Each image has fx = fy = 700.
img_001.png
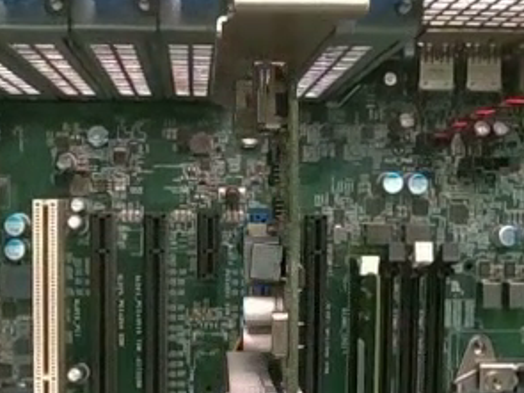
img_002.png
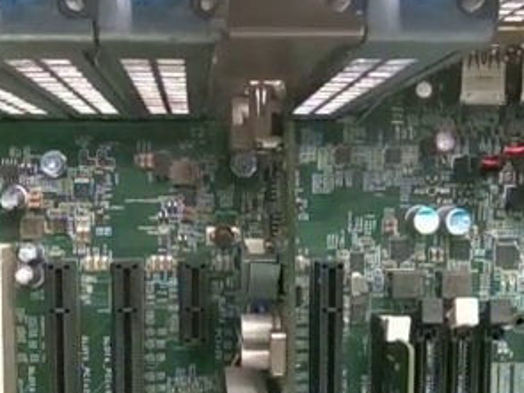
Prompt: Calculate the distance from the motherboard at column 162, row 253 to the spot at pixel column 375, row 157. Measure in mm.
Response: about 72 mm

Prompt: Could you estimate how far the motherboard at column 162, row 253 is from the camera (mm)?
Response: about 214 mm

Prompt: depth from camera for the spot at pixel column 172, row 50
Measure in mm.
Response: about 117 mm

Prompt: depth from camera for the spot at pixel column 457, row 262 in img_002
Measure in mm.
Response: about 222 mm

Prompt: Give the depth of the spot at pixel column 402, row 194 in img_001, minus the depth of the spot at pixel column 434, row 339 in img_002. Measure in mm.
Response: 67 mm

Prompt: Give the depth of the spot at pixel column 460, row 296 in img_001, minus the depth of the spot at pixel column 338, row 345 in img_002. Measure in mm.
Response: 65 mm

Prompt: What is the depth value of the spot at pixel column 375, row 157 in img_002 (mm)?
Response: about 220 mm

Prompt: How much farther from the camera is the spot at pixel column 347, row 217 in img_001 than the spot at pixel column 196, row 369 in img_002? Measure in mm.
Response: 62 mm

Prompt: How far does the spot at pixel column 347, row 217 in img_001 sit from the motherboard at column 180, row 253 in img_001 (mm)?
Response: about 67 mm

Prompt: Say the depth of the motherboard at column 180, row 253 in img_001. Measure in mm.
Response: about 269 mm

